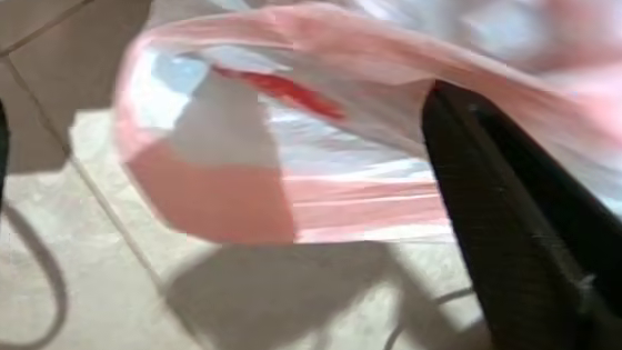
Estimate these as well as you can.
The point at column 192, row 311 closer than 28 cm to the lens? no
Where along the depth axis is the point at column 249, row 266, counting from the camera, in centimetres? 44.7
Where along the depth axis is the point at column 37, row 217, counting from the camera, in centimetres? 38.4
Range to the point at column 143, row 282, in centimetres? 42.3
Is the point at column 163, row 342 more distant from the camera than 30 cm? yes
